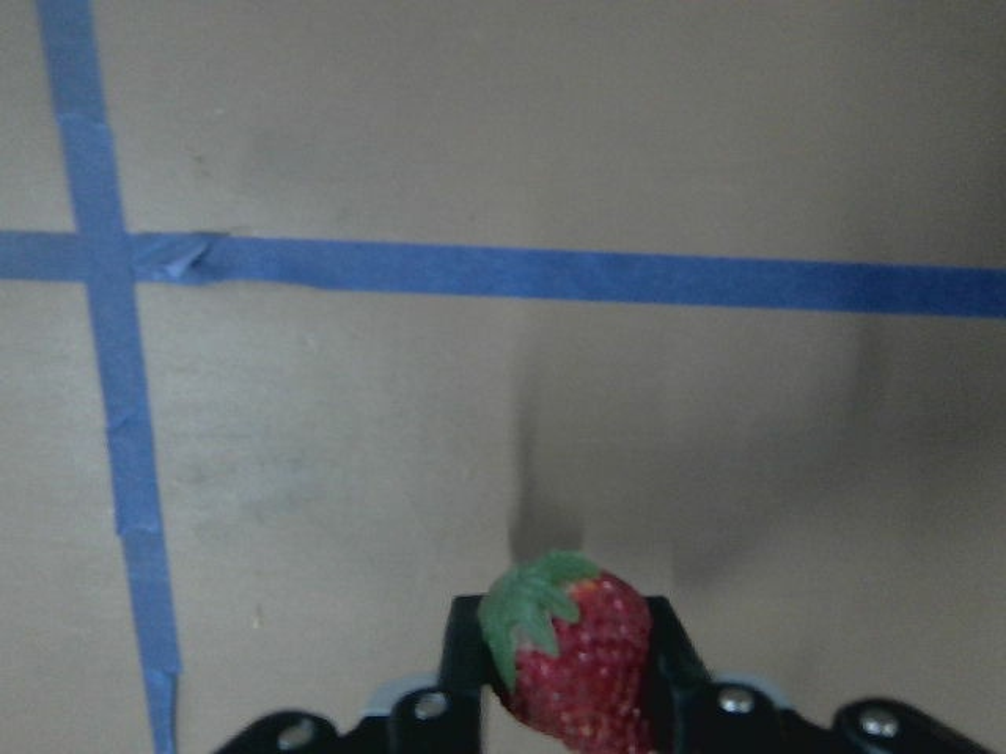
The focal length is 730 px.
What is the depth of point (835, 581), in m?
0.17
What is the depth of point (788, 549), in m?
0.17
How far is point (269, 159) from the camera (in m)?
0.14
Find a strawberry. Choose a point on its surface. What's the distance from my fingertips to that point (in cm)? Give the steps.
Where the fingertips would meet: at (561, 643), depth ≈ 16.0 cm
Strawberry: at (563, 624), depth ≈ 12.7 cm
Forward = object depth − fingertip depth = 12.7 − 16.0 = -3.3 cm
Right of the fingertips ≈ -0.2 cm
Down from the fingertips ≈ -1.5 cm
Distance = √(forward² + right² + down²) = √((-3.3)² + (-0.2)² + (-1.5)²) = 3.6 cm
